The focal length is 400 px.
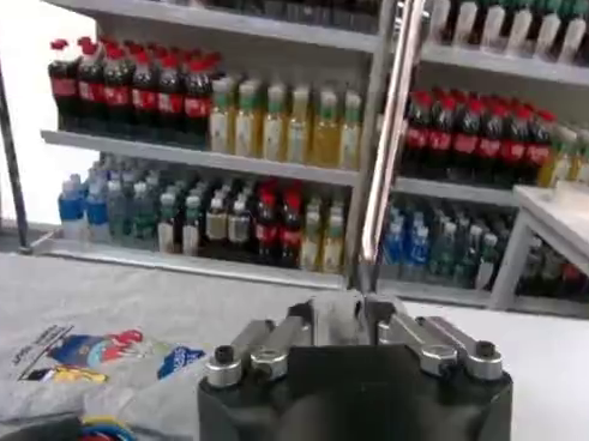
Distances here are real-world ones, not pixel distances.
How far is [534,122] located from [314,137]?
619 mm

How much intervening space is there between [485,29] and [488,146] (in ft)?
1.00

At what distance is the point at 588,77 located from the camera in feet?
3.30

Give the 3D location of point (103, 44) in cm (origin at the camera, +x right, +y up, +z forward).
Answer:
(-54.2, 50.1, 119.0)

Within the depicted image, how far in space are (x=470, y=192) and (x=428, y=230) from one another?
18.7cm

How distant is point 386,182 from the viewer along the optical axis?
1.00m

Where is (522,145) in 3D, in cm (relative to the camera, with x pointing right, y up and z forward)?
(64.1, 21.1, 105.9)

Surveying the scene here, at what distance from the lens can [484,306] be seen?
1.17m

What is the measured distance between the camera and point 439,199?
1.35m

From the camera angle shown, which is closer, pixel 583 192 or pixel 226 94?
pixel 583 192

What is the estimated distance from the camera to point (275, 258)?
1236 mm

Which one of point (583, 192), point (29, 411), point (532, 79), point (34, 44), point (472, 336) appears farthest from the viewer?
point (34, 44)

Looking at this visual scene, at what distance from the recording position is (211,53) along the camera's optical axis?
4.326 feet

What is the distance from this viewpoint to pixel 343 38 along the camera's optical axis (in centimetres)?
101.2

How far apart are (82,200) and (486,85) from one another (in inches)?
52.90

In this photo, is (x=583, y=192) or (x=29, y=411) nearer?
(x=29, y=411)

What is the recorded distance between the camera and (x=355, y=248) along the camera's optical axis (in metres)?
1.16

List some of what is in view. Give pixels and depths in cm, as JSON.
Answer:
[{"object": "shirt", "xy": [16, 313], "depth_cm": 34.2}]
